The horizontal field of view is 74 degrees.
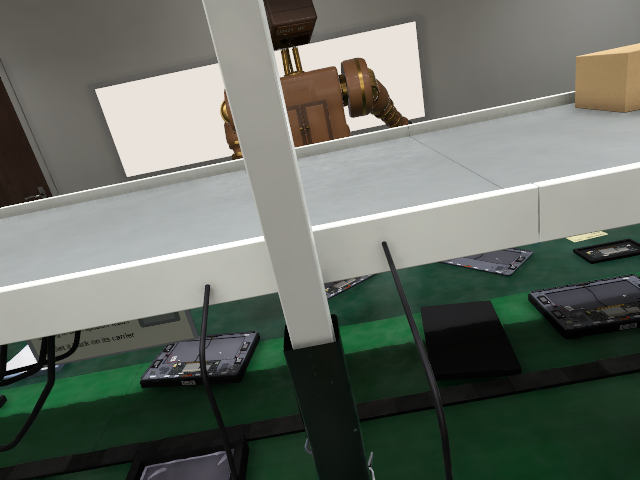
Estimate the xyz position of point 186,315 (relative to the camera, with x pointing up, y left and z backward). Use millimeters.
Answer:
(-189, 333, -1057)

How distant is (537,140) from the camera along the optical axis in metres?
0.718

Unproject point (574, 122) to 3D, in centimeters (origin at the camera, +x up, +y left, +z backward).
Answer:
(22.0, -47.6, -79.0)

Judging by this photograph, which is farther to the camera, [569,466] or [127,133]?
[127,133]

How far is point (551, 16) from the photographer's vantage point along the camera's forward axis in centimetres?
301.8

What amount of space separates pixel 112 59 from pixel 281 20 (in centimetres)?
222.7

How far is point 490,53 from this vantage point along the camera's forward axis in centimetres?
309.2

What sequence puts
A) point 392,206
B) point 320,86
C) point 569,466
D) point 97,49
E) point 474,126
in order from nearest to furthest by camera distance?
point 392,206 → point 569,466 → point 474,126 → point 320,86 → point 97,49

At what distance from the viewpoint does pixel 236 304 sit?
1540 millimetres

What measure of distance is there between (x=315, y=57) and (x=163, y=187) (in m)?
2.404

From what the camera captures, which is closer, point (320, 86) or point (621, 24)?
point (320, 86)

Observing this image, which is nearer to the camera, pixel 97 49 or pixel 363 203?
pixel 363 203

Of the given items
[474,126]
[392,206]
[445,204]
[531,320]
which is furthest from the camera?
[531,320]

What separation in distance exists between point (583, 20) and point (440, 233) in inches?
137.73

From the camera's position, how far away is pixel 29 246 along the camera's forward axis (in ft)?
2.363

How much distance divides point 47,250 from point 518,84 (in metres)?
3.372

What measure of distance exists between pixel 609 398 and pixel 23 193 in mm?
3907

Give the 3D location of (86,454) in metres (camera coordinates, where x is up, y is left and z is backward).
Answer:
(-0.497, 0.541, -0.980)

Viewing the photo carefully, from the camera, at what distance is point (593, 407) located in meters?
0.841

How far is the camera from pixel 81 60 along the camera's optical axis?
9.895ft

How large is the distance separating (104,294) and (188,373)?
77.8cm

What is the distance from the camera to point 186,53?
3.023 m

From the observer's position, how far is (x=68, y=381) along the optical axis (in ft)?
4.230
